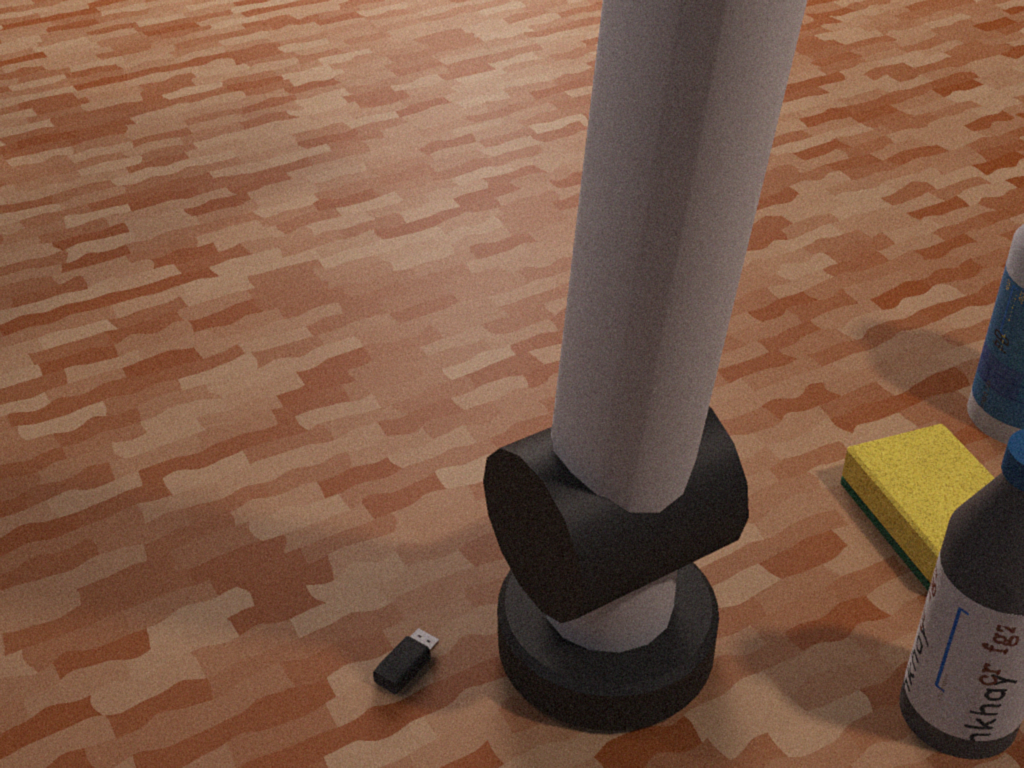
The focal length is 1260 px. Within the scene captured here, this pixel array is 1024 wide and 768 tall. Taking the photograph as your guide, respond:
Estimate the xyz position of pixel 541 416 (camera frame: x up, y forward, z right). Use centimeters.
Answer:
(-2.1, 83.0, 1.9)

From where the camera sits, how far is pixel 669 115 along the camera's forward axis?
0.422 meters

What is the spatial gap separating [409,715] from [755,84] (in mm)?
375

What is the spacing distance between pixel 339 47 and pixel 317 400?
58.8 cm

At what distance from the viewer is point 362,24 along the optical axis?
53.34 inches

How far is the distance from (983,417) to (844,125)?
0.434 m

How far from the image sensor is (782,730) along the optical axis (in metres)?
0.633

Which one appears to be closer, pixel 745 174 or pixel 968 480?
pixel 745 174

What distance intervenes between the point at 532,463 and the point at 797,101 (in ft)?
2.453

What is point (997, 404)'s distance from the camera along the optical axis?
79.5 cm

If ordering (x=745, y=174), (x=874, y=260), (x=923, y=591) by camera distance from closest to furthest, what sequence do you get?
(x=745, y=174) < (x=923, y=591) < (x=874, y=260)

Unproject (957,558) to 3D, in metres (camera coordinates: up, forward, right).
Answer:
(-0.078, 0.561, 0.199)

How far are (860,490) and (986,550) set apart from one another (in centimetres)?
20.5

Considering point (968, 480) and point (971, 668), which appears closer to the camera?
point (971, 668)

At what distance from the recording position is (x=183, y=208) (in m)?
1.049

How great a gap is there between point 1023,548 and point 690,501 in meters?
0.144

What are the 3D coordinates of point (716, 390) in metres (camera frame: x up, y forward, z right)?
(-0.004, 0.850, 0.138)

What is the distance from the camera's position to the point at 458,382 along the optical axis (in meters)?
0.860

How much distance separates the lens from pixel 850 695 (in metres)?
0.650

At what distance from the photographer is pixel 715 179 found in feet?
1.444

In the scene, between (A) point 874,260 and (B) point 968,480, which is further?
(A) point 874,260

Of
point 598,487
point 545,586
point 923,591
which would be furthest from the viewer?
point 923,591

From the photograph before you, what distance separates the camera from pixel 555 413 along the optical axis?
569 millimetres
